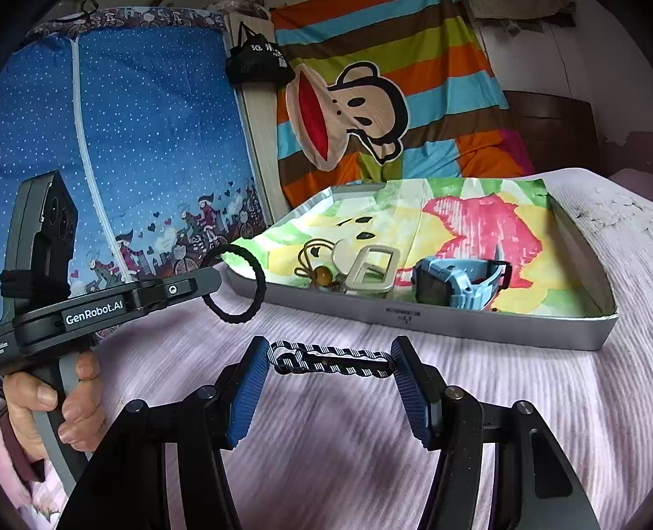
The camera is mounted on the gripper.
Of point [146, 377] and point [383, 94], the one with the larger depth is point [383, 94].
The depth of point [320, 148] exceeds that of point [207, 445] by 119.5 cm.
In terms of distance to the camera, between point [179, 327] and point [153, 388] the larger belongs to point [179, 327].
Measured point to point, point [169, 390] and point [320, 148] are 130.1 cm apart.
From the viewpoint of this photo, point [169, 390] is 15.0 cm away.
